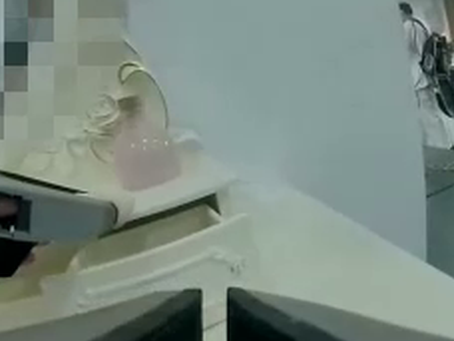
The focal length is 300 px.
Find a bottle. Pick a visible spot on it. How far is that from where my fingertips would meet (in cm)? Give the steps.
Where the fingertips would meet: pixel (196, 287), depth ≈ 10.7 cm
Bottle: pixel (146, 158), depth ≈ 32.8 cm
Forward = object depth - fingertip depth = 32.8 - 10.7 = 22.1 cm
Right of the fingertips ≈ -6.9 cm
Down from the fingertips ≈ -3.9 cm
Total distance = √(forward² + right² + down²) = √(22.1² + (-6.9)² + (-3.9)²) = 23.5 cm
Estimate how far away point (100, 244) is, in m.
0.291
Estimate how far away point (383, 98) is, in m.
0.530
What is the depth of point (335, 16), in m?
0.487
